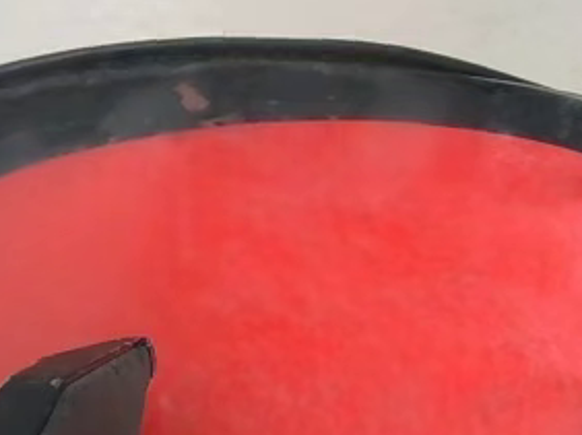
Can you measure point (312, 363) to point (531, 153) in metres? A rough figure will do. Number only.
0.05
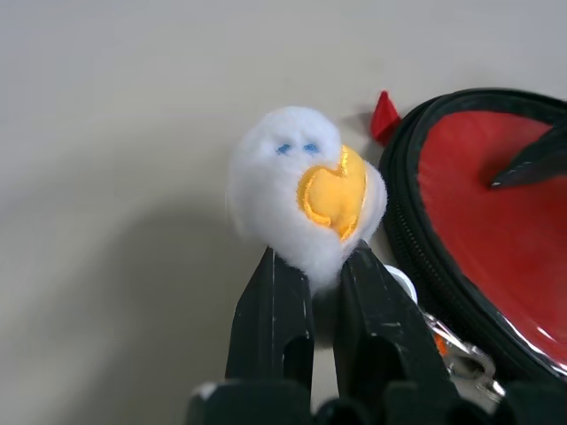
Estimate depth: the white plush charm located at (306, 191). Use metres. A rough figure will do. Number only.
0.07
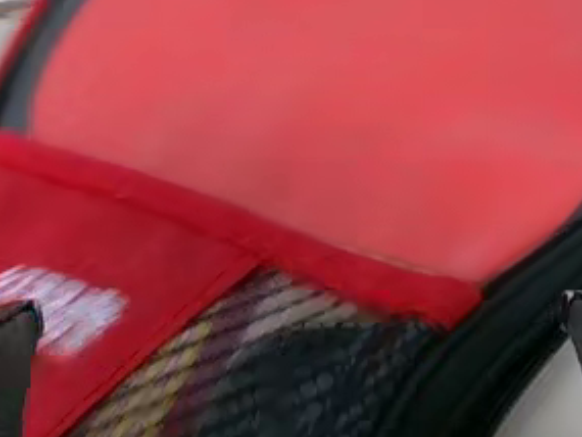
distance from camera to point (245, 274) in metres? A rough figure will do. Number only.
0.17
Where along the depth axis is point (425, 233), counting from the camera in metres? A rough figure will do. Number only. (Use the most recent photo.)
0.18
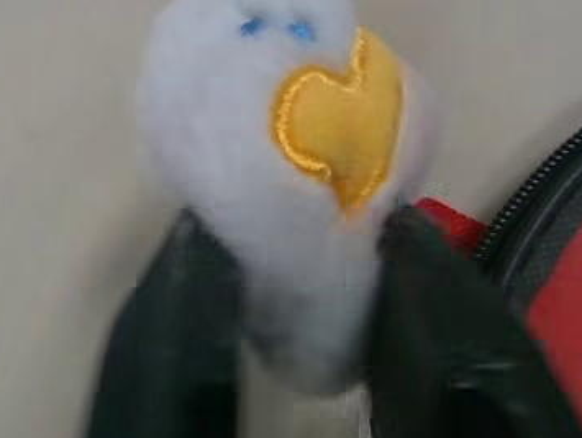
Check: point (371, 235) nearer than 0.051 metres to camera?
No
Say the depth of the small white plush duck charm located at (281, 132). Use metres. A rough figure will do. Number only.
0.08
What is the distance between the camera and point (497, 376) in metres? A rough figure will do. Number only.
0.07
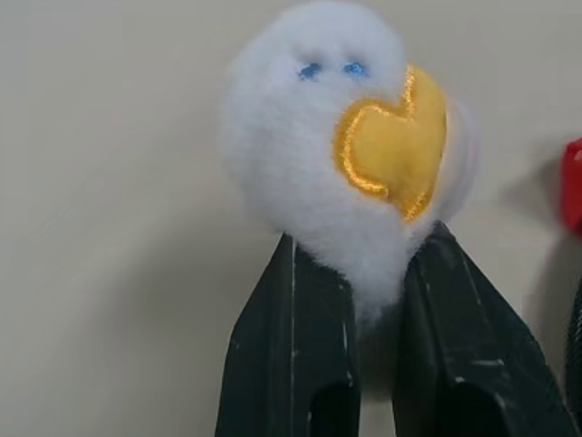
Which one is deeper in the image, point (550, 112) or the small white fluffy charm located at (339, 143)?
point (550, 112)
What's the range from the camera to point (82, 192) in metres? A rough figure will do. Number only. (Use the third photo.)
0.19
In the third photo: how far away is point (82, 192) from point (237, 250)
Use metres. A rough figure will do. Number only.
0.04
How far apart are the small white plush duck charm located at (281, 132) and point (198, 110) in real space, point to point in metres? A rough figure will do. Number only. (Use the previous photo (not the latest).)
0.01
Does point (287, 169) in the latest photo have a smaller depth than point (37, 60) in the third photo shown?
Yes
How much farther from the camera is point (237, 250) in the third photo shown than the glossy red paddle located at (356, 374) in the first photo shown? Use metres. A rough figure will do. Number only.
0.06
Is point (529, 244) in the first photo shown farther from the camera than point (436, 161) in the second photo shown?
No
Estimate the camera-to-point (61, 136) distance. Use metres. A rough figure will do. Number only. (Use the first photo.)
0.14
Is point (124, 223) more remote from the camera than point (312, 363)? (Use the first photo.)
Yes
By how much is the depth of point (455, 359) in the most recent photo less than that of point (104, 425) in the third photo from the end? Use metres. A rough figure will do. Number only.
0.09
